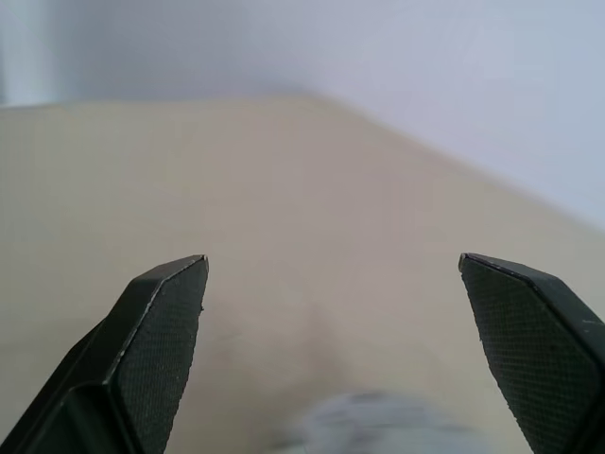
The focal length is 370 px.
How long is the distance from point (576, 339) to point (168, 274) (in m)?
0.076

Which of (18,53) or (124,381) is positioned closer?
(124,381)

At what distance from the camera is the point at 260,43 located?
789 mm

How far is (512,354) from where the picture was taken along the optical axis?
0.079 m

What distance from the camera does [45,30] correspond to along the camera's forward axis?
2.680ft

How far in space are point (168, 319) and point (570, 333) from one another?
74 mm

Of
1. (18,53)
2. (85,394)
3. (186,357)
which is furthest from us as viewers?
(18,53)

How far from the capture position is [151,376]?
6.8cm

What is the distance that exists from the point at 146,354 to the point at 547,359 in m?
0.073

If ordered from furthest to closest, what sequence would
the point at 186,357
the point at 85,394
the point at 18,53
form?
the point at 18,53 > the point at 186,357 > the point at 85,394

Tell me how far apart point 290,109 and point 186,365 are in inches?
27.71

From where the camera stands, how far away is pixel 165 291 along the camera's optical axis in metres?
0.076

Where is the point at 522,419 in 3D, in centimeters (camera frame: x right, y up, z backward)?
(4.4, -3.9, -7.6)

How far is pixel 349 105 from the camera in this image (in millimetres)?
813

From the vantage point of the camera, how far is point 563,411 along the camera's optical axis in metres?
0.064

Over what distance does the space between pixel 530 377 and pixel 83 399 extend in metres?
0.080

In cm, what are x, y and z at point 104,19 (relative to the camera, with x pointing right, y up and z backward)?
(-44.9, 46.6, -82.1)

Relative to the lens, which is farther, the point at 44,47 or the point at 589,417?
the point at 44,47

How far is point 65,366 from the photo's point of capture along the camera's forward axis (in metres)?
0.060

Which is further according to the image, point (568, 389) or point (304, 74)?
point (304, 74)

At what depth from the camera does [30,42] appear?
818 millimetres

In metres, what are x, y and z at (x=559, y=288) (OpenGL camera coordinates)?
(0.049, -0.012, -0.073)

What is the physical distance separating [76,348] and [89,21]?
1003 millimetres
